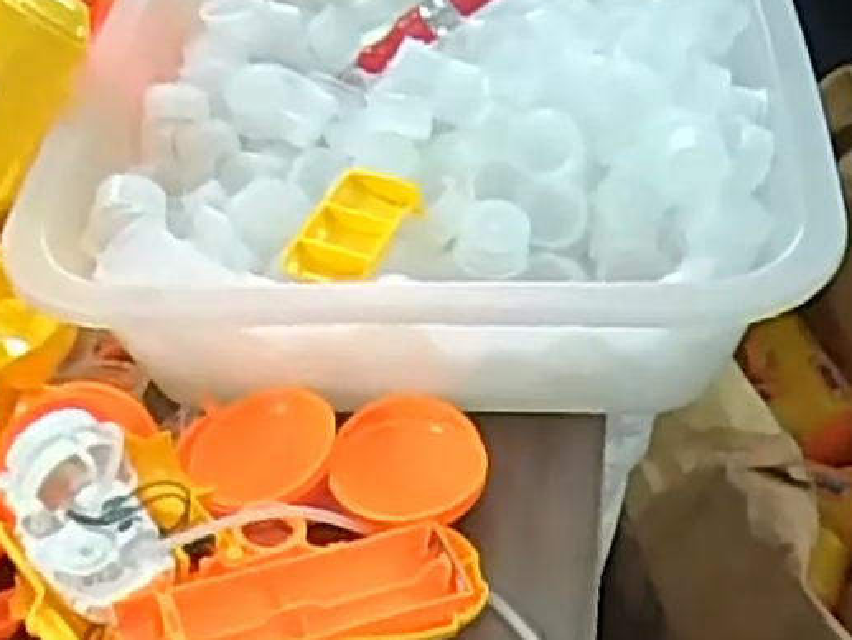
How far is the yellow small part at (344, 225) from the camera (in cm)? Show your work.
Opposite edges: (393, 176), (313, 281)
True size ≈ 5.0 cm
Size in pixels = √((393 - 313)² + (281 - 176)²) = 132 px
Focal length ≈ 1290 px
Distance = focal length · true size / size in pixels = 1290 · 5.0 / 132 = 48.9 cm
